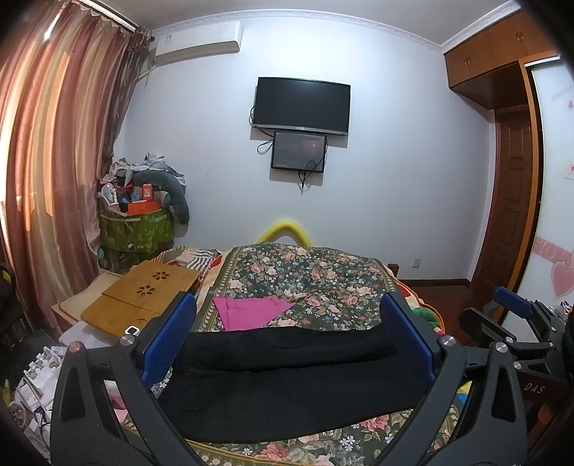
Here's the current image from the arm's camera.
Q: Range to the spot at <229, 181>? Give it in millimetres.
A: 1698 mm
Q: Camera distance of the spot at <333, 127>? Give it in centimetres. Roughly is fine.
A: 150 cm
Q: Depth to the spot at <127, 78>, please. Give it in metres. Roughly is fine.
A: 1.24 m
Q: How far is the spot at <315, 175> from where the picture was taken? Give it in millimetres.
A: 1669 mm
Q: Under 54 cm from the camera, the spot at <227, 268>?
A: no
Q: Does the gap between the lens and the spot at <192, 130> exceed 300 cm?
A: no
